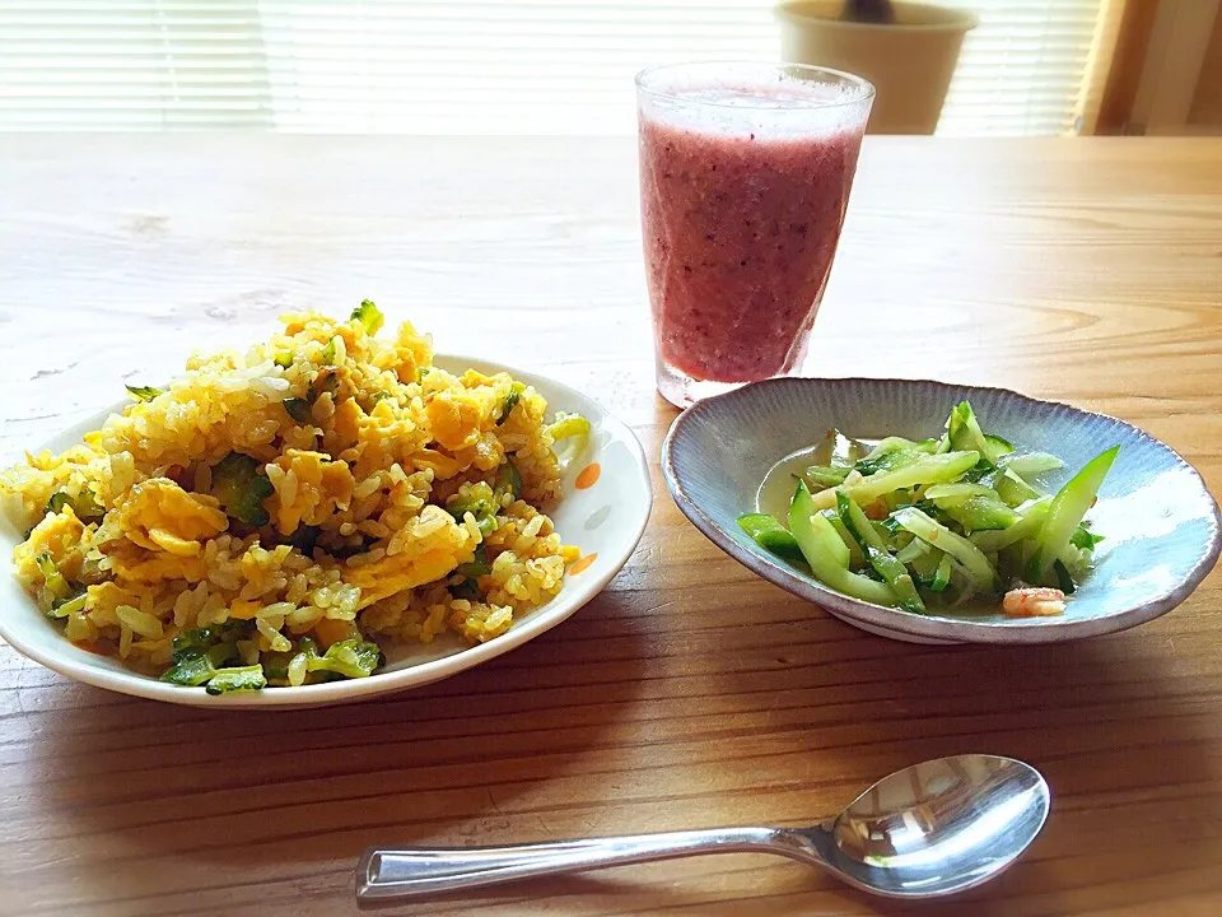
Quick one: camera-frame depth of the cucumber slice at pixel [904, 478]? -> Around 0.493 metres.
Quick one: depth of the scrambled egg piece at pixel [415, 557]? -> Around 0.464 metres.
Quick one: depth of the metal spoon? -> Around 0.409 metres.
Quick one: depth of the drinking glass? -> Around 0.578 metres.
